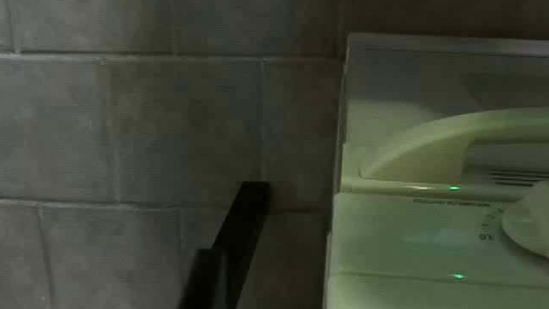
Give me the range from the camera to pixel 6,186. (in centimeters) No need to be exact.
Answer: Close to 117 centimeters.
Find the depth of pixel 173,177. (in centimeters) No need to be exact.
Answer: Maybe 112 centimeters.
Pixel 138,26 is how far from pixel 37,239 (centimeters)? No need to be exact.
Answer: Roughly 47 centimeters in a straight line.
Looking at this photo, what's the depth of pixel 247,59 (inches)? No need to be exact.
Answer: Roughly 41 inches.
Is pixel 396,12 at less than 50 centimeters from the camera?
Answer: no
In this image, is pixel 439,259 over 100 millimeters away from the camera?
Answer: yes
